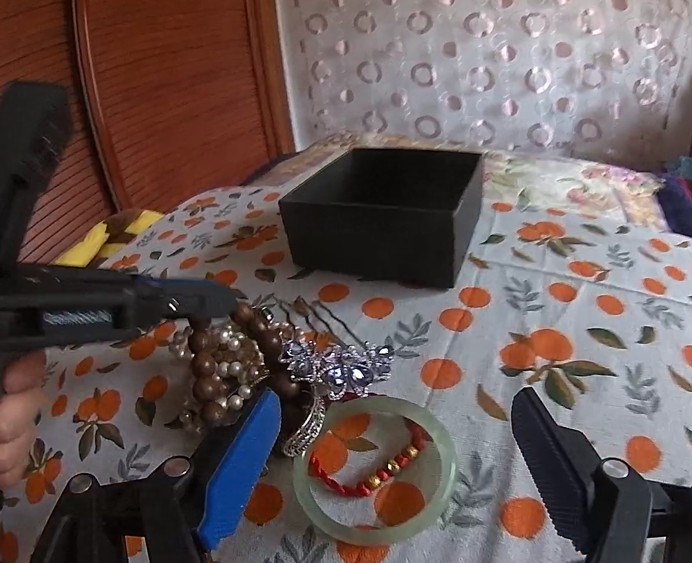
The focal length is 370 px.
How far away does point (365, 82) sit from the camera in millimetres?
1977

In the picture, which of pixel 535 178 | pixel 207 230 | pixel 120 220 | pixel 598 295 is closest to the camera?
pixel 598 295

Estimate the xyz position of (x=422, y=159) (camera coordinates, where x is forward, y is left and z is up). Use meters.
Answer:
(0.313, -0.066, 0.110)

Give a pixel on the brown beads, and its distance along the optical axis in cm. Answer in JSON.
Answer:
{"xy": [202, 368], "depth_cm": 17.0}

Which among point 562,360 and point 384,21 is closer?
point 562,360

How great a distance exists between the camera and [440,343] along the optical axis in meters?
0.200

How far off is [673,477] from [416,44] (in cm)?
216.9

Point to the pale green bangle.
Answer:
(440, 505)

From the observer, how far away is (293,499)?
14.1cm

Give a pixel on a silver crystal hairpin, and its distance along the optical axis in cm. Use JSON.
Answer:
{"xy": [339, 368], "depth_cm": 17.3}

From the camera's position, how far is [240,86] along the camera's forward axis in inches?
45.18

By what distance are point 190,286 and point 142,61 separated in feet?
3.220

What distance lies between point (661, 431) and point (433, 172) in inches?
10.62

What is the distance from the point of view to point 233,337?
0.186m

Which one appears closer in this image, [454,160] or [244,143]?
[454,160]

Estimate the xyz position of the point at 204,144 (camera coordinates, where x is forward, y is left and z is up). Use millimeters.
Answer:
(1067, 465, 438)

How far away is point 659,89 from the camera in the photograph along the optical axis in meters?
1.196

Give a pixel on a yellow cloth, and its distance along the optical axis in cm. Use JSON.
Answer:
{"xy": [101, 237], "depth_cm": 54.5}

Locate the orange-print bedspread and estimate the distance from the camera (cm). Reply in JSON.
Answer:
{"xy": [606, 374], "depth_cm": 15.7}

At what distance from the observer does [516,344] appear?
0.188 m

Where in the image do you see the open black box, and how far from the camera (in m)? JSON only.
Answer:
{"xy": [374, 249], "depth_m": 0.242}

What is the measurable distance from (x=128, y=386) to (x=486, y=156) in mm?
1283

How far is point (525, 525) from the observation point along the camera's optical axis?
4.31 inches
